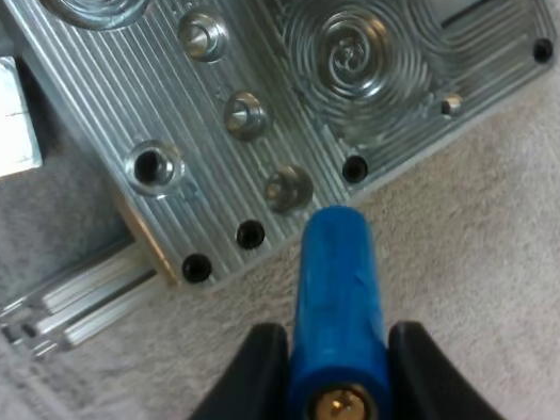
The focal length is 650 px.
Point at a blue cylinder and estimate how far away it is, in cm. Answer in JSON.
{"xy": [339, 342], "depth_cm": 9.9}
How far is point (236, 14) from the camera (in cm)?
22.2
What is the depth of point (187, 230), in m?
0.222
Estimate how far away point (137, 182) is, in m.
0.215
